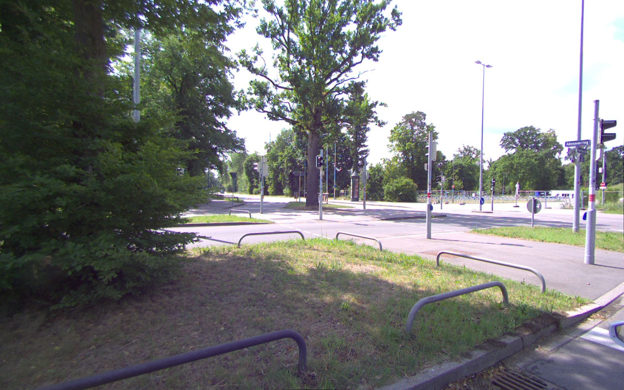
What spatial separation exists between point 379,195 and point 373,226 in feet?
152

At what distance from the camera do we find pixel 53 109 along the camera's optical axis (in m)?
3.74

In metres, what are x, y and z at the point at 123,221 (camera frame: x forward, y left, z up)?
(3.81, 2.27, -0.28)

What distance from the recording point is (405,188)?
55.1m

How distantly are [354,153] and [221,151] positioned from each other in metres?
40.1

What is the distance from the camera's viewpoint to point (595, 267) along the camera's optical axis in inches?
255

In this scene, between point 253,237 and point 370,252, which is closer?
point 370,252

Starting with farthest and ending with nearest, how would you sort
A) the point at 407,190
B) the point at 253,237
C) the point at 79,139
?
1. the point at 407,190
2. the point at 253,237
3. the point at 79,139

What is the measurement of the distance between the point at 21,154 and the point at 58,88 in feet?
2.94

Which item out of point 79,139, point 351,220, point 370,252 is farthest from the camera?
point 351,220

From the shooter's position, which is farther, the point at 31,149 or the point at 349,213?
the point at 349,213

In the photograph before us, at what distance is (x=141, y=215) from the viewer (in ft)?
12.3

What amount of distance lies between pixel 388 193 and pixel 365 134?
1690 centimetres

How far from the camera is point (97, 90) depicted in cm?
411

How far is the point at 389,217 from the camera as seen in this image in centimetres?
1781

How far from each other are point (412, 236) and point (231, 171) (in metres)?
25.6

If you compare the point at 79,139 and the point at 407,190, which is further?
the point at 407,190

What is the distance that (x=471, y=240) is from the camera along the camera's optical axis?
9.83m

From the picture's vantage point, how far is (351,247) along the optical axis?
8.00 metres

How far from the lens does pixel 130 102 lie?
407 centimetres

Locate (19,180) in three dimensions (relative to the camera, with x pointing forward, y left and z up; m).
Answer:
(3.12, 2.88, 0.16)

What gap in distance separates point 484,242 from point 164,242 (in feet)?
27.9

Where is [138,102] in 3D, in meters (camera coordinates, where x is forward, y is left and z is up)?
(4.19, 2.30, 1.19)
